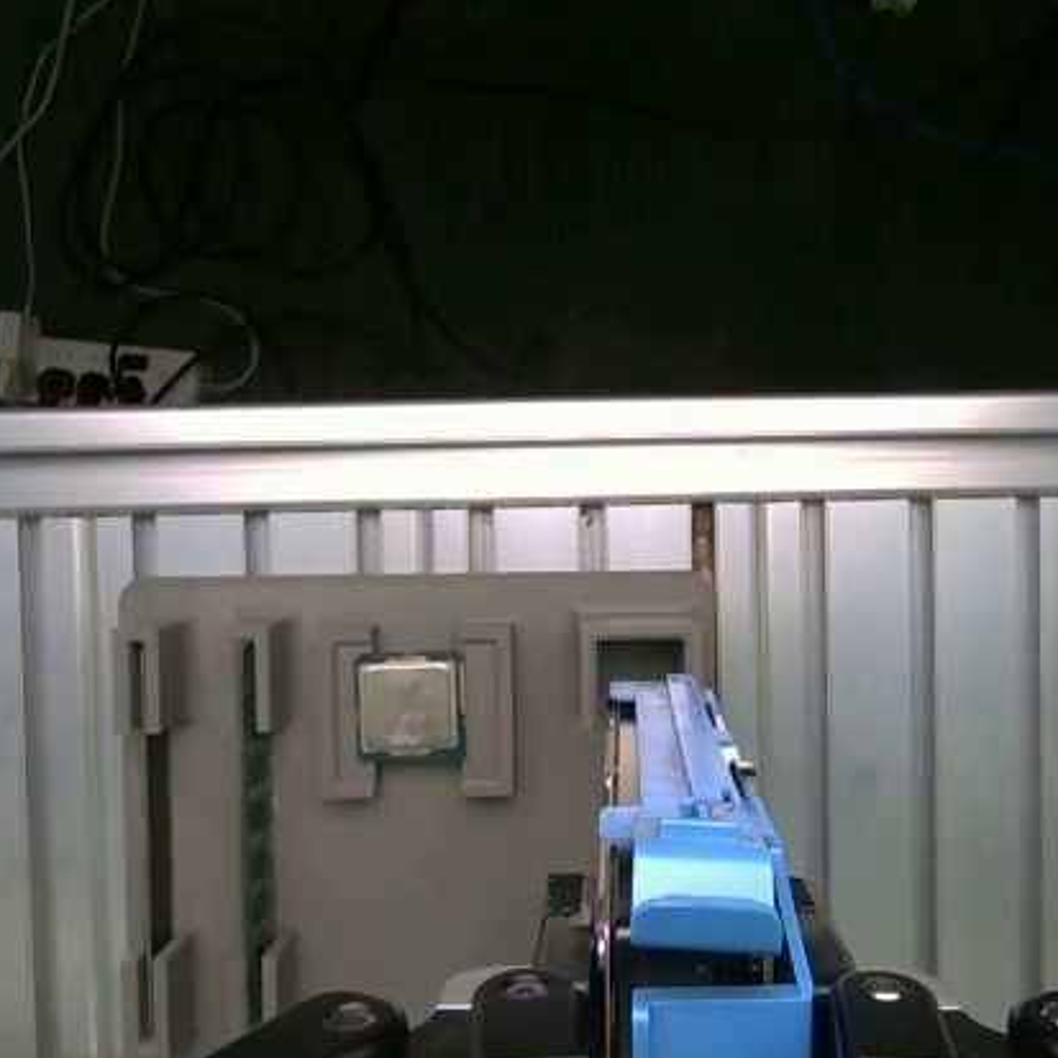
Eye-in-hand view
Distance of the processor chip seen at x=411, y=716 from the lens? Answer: Depth: 34.2 centimetres.
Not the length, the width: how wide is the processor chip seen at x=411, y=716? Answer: The processor chip seen at x=411, y=716: about 3.4 centimetres.
